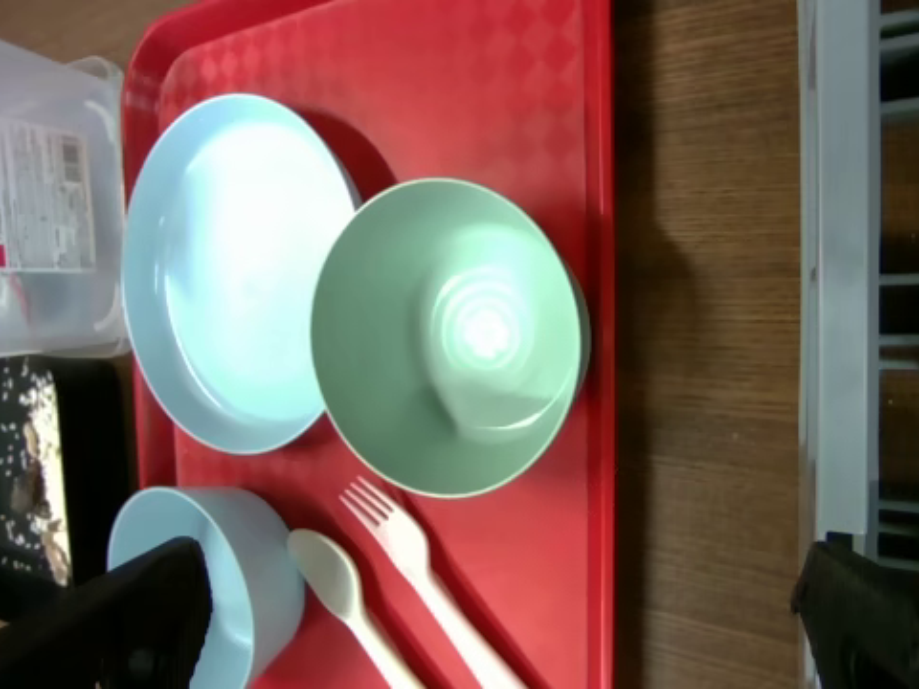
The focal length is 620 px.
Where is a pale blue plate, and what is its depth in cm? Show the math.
Location: (246, 200)
Edges: (204, 442), (260, 98)
Span in pixels = √((260 - 204)² + (442 - 98)²) = 349 px
Actual span ≈ 18.4 cm
Depth = focal length × actual span / span in pixels = 620 × 18.4 / 349 = 32.7 cm
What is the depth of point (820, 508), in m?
0.126
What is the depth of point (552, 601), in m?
0.268
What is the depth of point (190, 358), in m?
0.366
